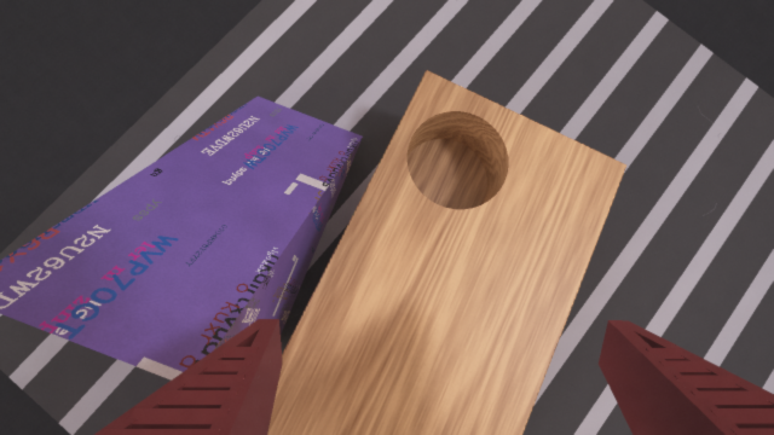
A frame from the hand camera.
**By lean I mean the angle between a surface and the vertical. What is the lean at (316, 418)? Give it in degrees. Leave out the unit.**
90

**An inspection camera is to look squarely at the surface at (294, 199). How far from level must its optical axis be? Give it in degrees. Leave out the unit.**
43

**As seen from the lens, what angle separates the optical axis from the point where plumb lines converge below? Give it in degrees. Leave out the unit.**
12

